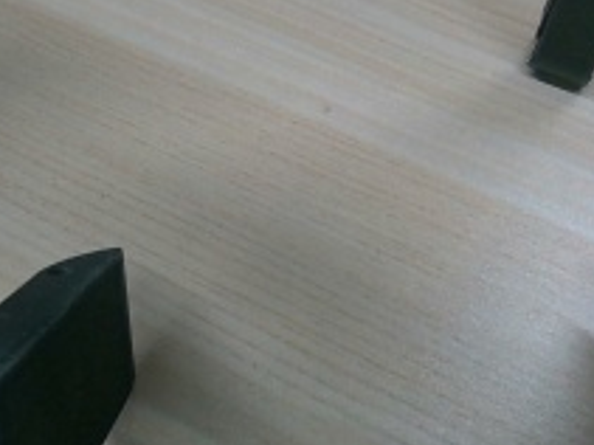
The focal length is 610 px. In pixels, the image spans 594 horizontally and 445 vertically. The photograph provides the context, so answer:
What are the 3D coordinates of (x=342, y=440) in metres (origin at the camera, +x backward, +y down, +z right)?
(-0.124, 0.045, 0.009)

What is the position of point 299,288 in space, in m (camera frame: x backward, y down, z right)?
(-0.139, 0.015, 0.001)

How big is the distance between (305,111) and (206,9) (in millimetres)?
49

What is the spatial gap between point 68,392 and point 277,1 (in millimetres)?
141

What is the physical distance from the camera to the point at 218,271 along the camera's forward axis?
5.57 inches

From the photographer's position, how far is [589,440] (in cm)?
12.2

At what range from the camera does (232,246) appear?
14.4 centimetres

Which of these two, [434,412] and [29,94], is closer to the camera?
[434,412]

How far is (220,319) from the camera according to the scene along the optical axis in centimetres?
13.6

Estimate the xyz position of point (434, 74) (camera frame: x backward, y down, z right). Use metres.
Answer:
(-0.170, -0.041, 0.039)

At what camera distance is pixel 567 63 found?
163 millimetres

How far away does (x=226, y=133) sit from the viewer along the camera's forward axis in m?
0.16

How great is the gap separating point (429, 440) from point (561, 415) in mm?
29

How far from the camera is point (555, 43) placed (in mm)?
161

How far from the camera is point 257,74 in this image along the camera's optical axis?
171 mm

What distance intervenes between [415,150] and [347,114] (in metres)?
0.02

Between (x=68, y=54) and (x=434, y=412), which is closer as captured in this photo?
(x=434, y=412)

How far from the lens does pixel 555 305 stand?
0.446ft

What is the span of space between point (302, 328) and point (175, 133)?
6.5cm

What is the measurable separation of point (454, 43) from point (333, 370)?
0.10 meters
